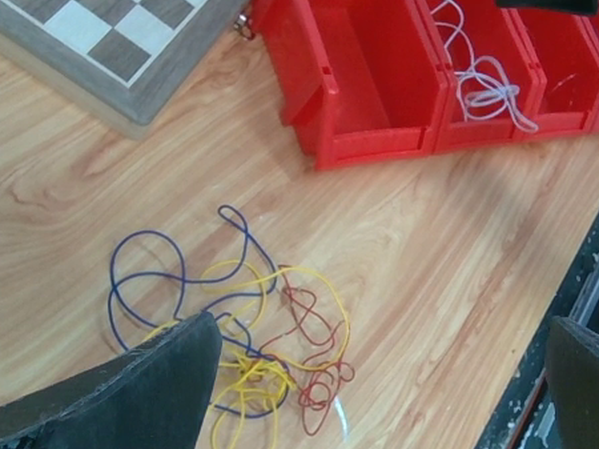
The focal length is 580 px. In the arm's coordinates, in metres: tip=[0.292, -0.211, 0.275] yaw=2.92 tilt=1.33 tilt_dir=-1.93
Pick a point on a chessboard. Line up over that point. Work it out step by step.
Chessboard: at (105, 8)
Spot straight below the gripper: (177, 429)
Error right in the picture ≈ -0.095 m
Error up in the picture ≈ 0.274 m
Picture right, in the arm's axes = (cos(yaw), sin(yaw)) = (cos(2.92), sin(2.92)) = (-0.976, 0.220)
Picture up, in the arm's axes = (-sin(yaw), cos(yaw)) = (-0.220, -0.976)
Move = error right · picture right + error up · picture up = -0.095 · (-0.976, 0.220) + 0.274 · (-0.220, -0.976) = (0.032, -0.288) m
Goal = tip + move = (0.292, -0.211) + (0.032, -0.288) = (0.324, -0.499) m
Distance to move = √(0.032² + (-0.288)²) = 0.290 m
Lined up before the move (within 0.02 m)? 0.290 ≥ 0.02, so no
